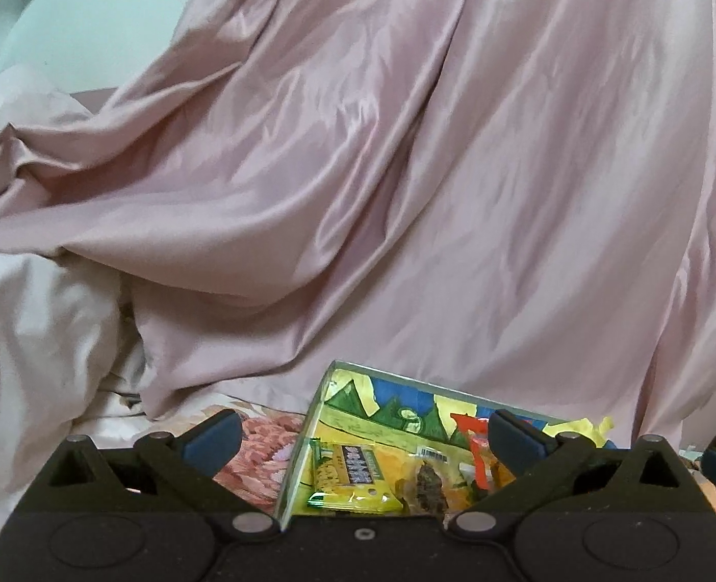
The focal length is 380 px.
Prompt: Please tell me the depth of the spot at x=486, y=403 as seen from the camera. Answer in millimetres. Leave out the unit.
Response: 410

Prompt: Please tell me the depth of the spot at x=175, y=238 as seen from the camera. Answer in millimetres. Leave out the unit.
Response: 257

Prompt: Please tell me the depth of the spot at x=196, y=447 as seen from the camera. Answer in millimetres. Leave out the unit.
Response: 97

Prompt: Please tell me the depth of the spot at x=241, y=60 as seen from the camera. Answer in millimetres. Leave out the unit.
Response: 348

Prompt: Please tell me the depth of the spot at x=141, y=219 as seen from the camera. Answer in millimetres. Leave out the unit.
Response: 245

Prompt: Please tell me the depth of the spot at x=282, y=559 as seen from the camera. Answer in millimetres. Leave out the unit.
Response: 47

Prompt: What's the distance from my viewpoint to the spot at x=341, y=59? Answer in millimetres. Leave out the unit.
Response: 400

